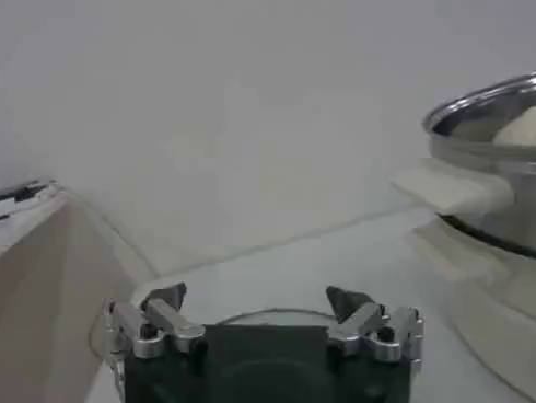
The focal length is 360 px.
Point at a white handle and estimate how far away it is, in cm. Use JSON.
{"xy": [456, 191], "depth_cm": 24.2}
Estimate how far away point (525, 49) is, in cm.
56.0
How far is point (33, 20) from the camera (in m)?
0.552
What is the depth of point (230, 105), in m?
0.589
